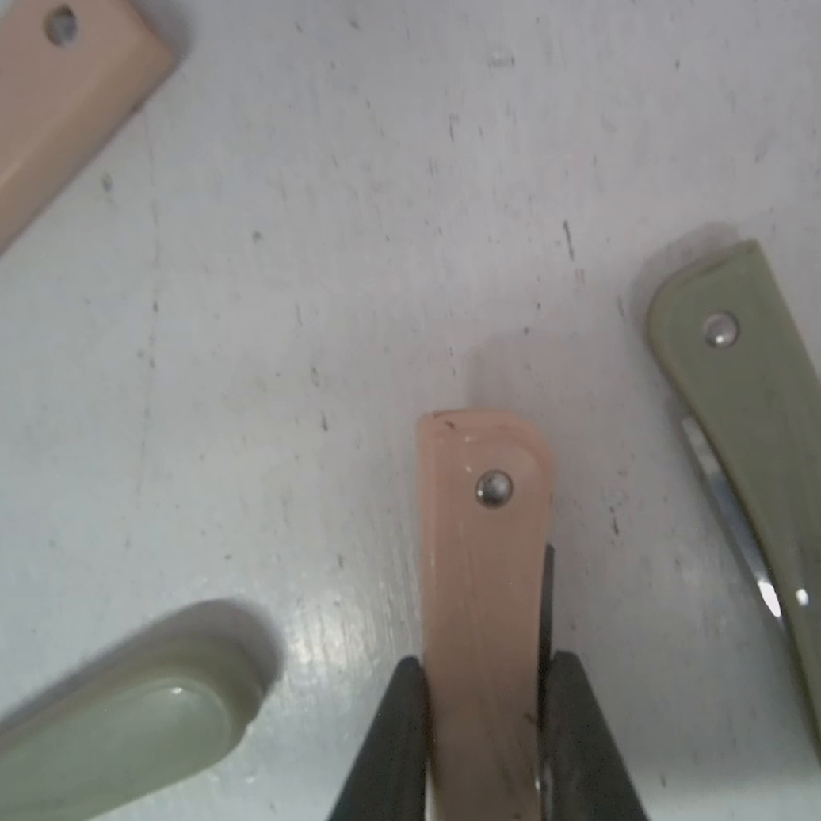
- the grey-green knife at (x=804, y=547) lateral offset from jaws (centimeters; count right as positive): +5.4
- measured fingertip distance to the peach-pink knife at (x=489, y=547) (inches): 1.1
